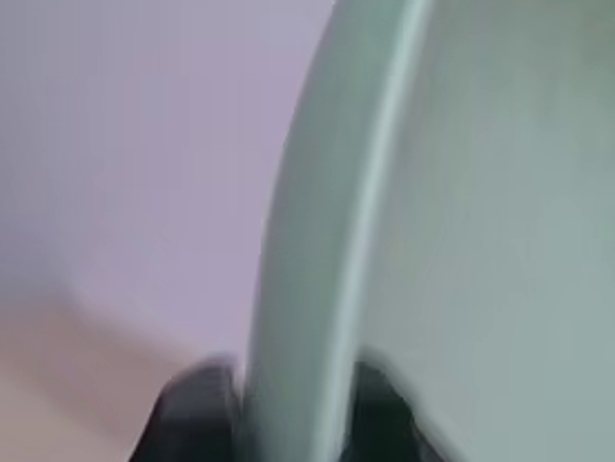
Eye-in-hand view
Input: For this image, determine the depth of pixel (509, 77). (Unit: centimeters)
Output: 14.5 cm
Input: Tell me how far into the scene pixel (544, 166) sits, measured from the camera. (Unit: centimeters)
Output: 16.0 cm
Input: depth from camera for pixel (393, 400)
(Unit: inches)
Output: 2.9 in
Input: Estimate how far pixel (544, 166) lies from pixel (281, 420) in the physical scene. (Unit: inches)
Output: 4.1 in
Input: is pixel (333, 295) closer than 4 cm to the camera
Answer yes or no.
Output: No
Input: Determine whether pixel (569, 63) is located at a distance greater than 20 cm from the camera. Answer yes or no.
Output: No
